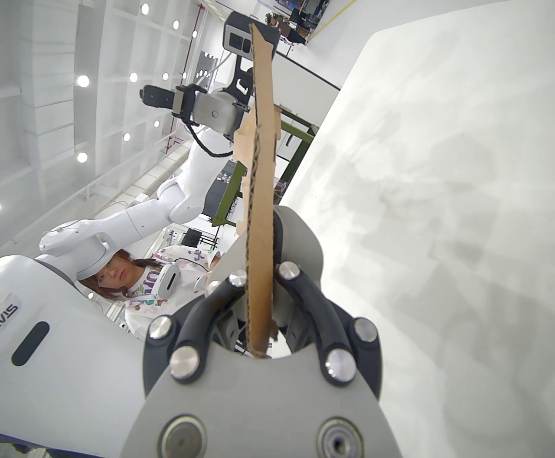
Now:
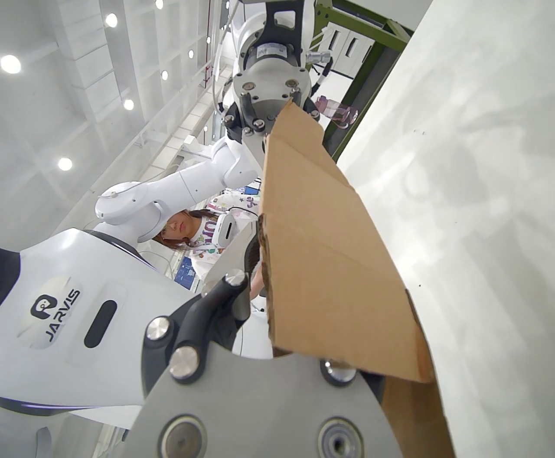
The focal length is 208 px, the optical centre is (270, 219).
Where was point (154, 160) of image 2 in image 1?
[97, 214]
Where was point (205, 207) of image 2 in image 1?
[151, 257]
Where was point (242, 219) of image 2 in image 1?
[187, 270]
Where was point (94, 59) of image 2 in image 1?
[56, 111]
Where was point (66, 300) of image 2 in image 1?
[3, 313]
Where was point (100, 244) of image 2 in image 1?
[42, 269]
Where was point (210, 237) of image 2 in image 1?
[150, 287]
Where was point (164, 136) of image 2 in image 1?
[114, 192]
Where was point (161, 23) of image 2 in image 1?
[132, 93]
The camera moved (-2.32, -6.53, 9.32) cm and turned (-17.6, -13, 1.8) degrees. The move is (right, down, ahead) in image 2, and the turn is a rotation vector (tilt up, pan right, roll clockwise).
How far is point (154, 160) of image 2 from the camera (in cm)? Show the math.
Match in image 1: (97, 214)
Lens distortion: small
With the camera's turn undone = (97, 214) rotated by (17.6, 13, -1.8) degrees = (158, 157)
Shift in x = 158 - 154 = 4 px, too small to triangulate
Estimated depth ≈ 561.0 cm
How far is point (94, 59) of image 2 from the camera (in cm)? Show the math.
Match in image 1: (56, 111)
Lens distortion: too large to triangulate
Estimated depth ≈ 353.6 cm
